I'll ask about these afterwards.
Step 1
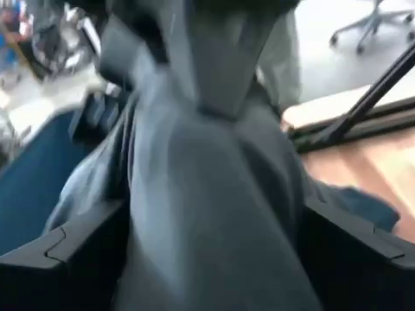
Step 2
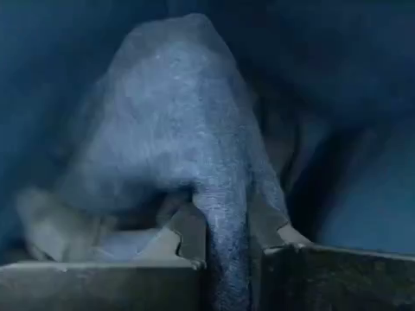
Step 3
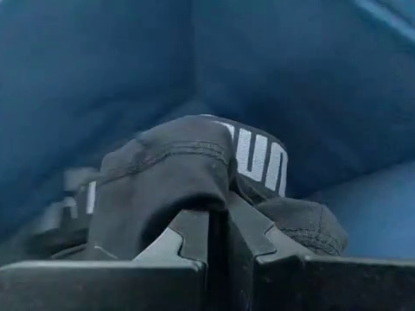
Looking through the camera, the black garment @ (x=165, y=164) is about 0.10 m away.
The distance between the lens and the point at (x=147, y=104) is 0.35 m.
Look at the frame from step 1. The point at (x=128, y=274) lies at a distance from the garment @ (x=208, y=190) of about 0.03 m.
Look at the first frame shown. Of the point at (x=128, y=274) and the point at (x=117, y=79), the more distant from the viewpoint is the point at (x=117, y=79).
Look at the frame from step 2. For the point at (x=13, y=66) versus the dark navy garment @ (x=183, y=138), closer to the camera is the dark navy garment @ (x=183, y=138).
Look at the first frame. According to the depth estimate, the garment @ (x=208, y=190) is 0.07 m from the camera.
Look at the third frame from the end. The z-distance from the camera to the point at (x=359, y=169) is 0.53 m.
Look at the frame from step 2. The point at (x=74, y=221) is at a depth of 0.18 m.
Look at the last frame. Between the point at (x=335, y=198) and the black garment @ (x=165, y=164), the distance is 0.22 m.
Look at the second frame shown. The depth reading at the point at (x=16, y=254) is 0.19 m.
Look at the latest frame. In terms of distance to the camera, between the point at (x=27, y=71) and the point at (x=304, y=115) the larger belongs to the point at (x=304, y=115).
